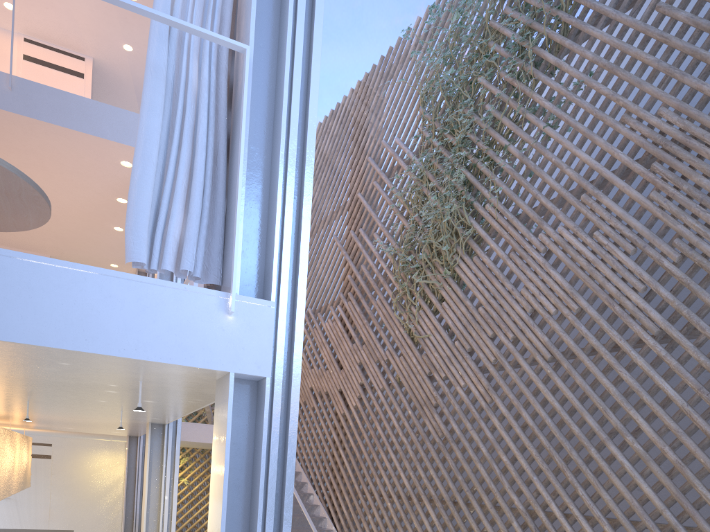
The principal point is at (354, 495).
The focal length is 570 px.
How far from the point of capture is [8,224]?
1727 millimetres

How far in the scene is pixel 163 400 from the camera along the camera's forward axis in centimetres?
183

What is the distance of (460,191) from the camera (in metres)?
3.24

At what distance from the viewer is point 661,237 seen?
2.35 metres

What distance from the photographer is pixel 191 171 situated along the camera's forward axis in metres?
1.29

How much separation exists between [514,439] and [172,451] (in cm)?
179

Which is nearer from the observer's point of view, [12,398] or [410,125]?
[12,398]

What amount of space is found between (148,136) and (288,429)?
0.68 metres

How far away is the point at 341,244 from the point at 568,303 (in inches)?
97.4

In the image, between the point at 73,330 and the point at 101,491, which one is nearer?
the point at 73,330

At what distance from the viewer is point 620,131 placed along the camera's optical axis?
96.4 inches

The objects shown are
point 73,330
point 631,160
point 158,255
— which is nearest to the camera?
point 73,330

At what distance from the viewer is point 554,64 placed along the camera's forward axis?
2.77 meters

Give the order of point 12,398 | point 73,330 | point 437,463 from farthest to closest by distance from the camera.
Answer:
point 437,463 → point 12,398 → point 73,330

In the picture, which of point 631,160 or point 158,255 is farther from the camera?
point 631,160

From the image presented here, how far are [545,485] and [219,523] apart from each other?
6.51 ft

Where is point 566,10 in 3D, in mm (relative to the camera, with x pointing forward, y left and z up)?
(2752, -1022, 2343)

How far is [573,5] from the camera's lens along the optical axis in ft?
8.98

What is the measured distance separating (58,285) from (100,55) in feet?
12.9

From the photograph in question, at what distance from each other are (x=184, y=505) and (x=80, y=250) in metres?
3.25

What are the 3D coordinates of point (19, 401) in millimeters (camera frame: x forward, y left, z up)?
(2218, 1303, 365)

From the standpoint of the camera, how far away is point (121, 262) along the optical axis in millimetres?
4417

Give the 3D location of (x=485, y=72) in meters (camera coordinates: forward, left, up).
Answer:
(3.28, -0.75, 2.43)
